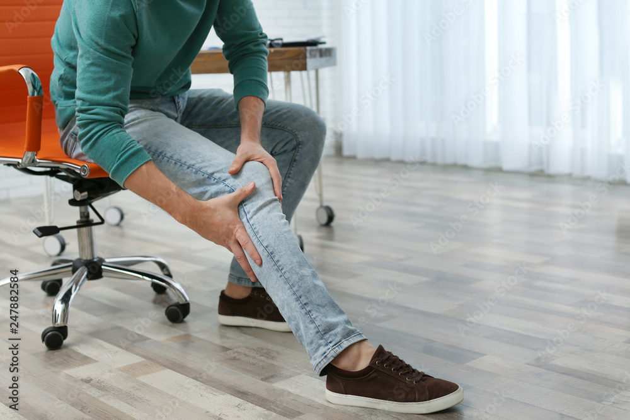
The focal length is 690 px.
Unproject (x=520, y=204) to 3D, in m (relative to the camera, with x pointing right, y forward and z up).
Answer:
(0.93, 3.13, 0.02)

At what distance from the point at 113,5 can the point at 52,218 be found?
5.24 ft

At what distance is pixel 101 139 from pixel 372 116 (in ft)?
12.0

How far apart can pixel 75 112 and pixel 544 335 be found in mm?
1156

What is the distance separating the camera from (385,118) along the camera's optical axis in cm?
479

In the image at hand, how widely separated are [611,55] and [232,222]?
115 inches

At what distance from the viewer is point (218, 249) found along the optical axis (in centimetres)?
257

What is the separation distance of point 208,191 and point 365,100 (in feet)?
12.0

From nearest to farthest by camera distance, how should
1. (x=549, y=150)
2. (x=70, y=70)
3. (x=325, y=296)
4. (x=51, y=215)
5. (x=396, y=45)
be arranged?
(x=325, y=296) → (x=70, y=70) → (x=51, y=215) → (x=549, y=150) → (x=396, y=45)

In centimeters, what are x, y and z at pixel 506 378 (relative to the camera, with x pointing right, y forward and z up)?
(38, 138, -34)

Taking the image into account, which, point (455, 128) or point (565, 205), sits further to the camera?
point (455, 128)

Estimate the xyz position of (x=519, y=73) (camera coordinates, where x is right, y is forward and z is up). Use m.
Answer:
(1.17, 3.96, 0.79)

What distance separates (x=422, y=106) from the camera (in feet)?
15.0

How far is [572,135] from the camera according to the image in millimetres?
3793

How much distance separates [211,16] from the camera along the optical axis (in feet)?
5.21

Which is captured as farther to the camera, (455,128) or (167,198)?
(455,128)

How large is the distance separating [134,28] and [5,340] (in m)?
0.84

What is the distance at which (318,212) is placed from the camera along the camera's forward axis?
2887 mm

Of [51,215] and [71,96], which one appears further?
[51,215]

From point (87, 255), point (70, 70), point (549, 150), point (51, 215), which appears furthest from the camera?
point (549, 150)

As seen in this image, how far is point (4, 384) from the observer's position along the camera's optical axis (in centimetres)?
142

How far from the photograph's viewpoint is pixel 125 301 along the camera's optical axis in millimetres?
1968

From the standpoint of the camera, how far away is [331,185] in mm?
3885
